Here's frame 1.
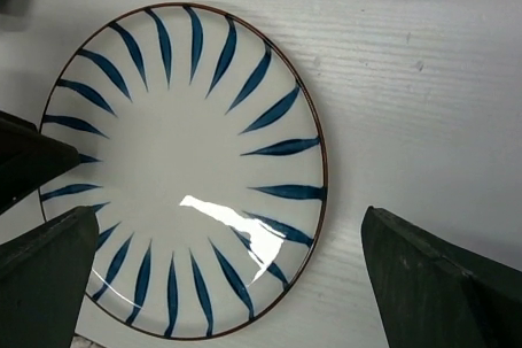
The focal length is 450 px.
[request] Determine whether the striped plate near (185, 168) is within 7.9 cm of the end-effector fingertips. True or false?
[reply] False.
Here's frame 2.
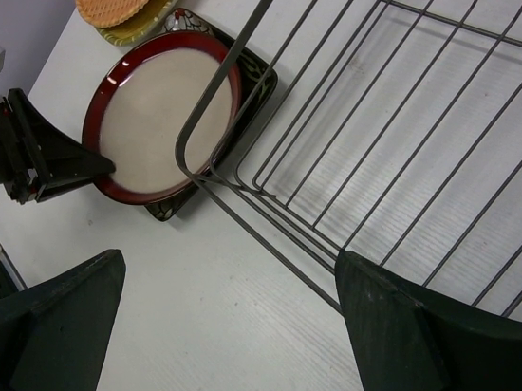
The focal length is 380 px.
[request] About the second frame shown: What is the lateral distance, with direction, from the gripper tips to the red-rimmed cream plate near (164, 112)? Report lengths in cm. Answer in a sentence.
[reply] Lining my fingers up with the red-rimmed cream plate near (164, 112) takes a sideways move of 7.1 cm left.
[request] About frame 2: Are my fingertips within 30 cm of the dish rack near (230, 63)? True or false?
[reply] True.
